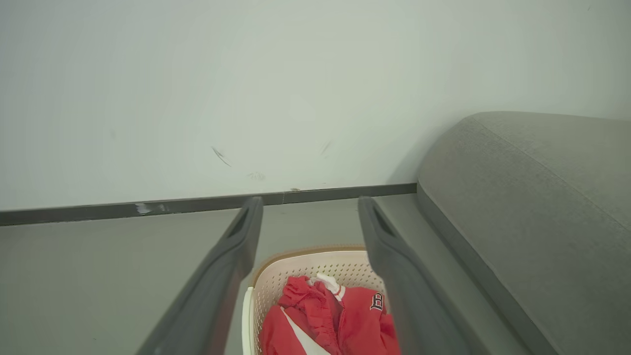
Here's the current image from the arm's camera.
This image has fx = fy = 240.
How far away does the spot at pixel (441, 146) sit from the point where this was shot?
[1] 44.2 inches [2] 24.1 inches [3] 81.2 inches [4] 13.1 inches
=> [2]
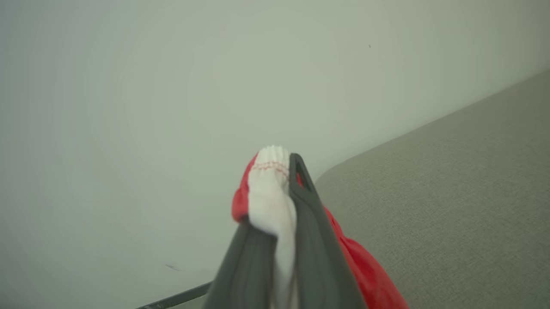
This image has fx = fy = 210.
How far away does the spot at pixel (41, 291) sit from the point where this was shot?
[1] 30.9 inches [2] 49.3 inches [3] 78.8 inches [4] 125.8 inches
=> [1]
